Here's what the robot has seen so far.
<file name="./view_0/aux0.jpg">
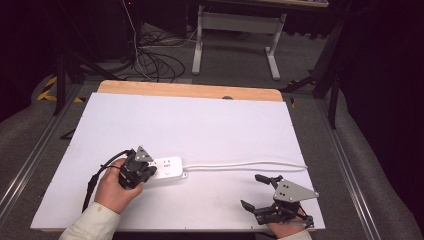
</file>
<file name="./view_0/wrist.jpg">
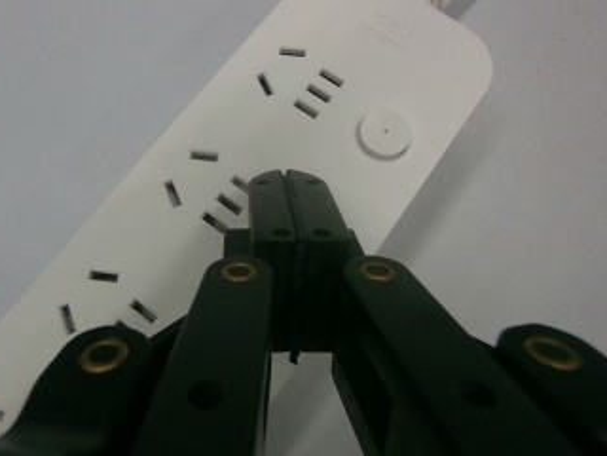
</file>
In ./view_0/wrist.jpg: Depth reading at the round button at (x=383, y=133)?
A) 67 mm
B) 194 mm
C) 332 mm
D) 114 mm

D

